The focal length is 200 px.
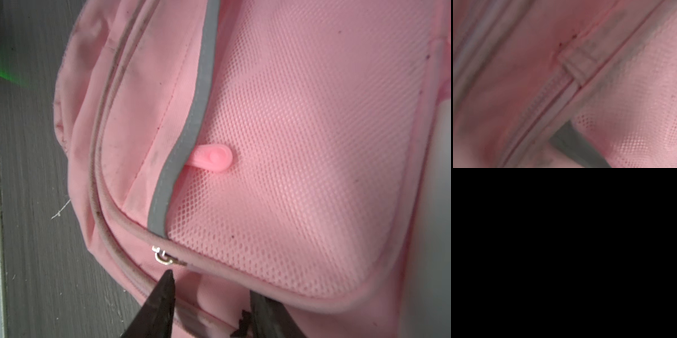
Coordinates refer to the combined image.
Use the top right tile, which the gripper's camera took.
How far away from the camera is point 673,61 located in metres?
0.07

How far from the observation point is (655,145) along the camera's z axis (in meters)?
0.09

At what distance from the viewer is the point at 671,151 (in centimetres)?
10.2

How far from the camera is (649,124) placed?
0.283ft

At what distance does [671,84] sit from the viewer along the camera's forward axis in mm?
81

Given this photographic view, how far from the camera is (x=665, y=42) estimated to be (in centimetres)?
6.8
